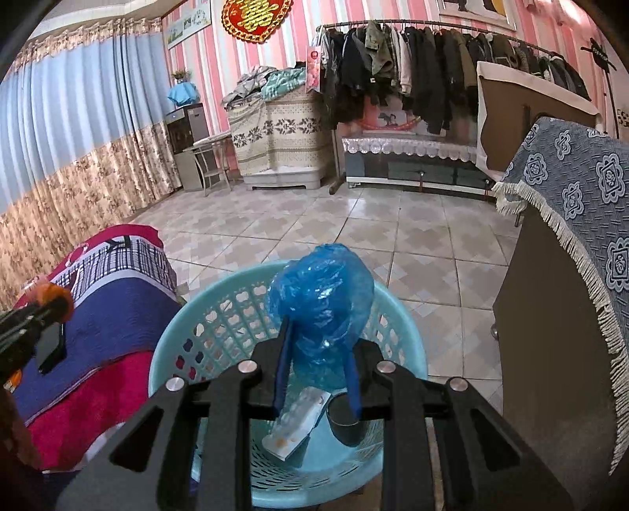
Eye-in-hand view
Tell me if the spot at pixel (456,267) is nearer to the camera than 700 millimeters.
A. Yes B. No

B

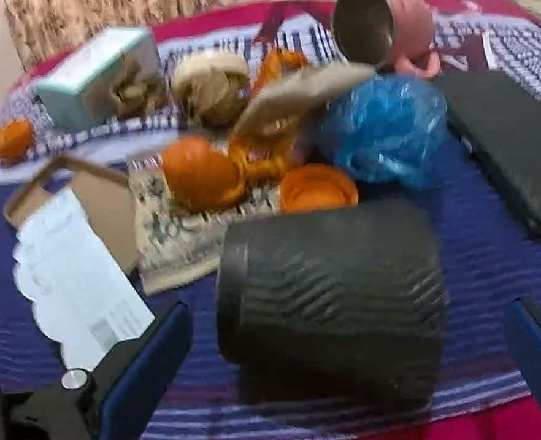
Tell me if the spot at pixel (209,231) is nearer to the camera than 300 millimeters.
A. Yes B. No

A

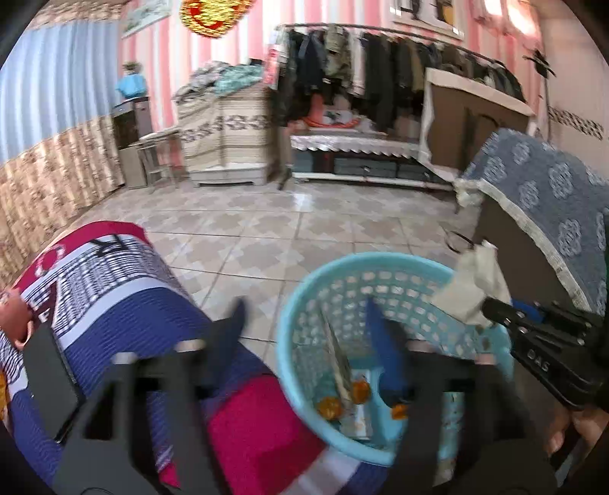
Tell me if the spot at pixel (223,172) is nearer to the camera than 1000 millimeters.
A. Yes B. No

B

